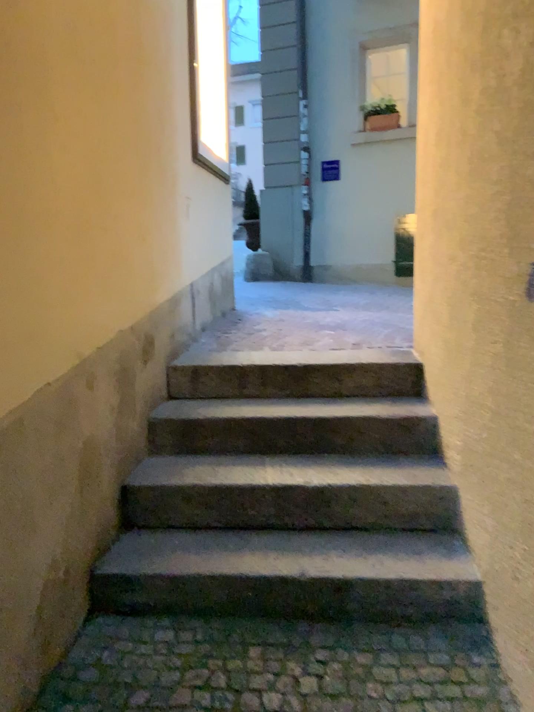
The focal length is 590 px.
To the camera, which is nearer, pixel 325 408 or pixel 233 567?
pixel 233 567

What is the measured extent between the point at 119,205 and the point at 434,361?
4.91ft

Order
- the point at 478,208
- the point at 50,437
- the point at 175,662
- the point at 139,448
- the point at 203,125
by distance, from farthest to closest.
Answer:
the point at 203,125 > the point at 139,448 > the point at 478,208 > the point at 175,662 > the point at 50,437

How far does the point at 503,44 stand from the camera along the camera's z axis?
170cm

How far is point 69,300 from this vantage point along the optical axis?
1807mm

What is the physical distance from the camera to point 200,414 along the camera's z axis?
2.62m

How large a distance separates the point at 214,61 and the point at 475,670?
324 centimetres

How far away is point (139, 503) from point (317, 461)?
28.3 inches

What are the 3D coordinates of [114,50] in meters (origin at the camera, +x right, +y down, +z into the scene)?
(-0.55, -1.07, 2.13)

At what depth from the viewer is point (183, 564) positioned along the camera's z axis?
81.1 inches

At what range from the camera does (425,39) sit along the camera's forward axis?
2.92 metres

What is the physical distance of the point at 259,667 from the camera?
5.73 ft

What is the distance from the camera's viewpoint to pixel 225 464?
7.89 feet

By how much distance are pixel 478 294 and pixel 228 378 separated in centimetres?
134

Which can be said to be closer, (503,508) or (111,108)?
(503,508)

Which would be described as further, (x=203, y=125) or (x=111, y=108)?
(x=203, y=125)

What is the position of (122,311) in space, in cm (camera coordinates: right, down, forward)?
(-55, -14, 227)

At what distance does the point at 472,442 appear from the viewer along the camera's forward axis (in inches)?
80.2

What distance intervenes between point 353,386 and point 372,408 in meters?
0.22

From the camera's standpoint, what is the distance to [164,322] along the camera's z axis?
2.80 m

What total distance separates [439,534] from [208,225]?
2.28 meters

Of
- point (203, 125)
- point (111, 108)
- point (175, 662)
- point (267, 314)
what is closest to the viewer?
point (175, 662)

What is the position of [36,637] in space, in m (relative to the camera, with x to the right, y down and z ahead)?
(-0.62, 0.78, 1.59)
